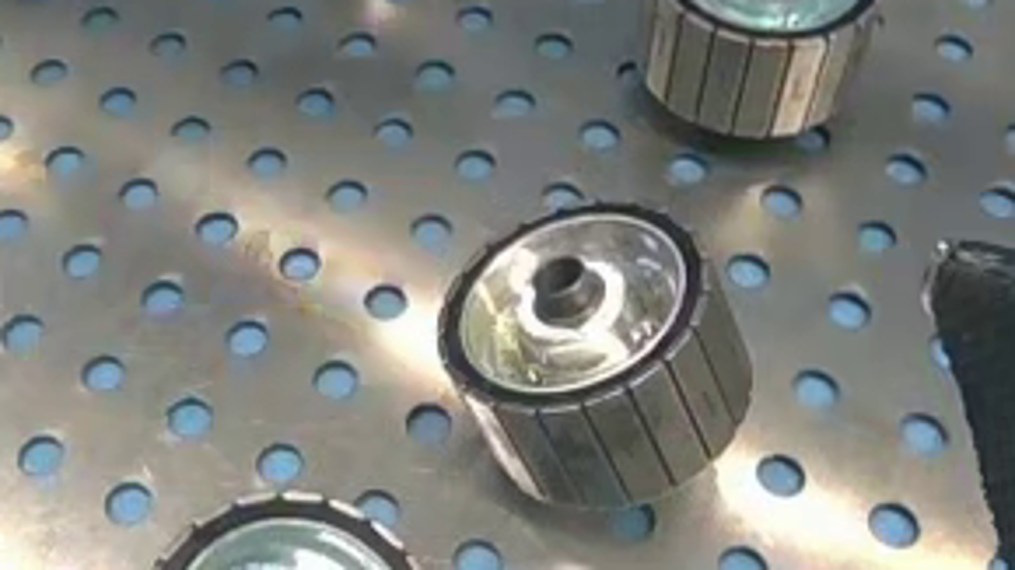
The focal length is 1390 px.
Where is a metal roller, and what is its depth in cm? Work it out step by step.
Pixel: (589, 344)
Edge pixels: (533, 226), (666, 492)
Apparent span = √((666 - 533)² + (492 - 226)²) = 297 px
Real span ≈ 4.2 cm
Distance = focal length · real span / apparent span = 1390 · 4.2 / 297 = 19.7 cm
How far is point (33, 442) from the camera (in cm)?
21.1
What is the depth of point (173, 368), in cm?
21.8
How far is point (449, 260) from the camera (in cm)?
23.0
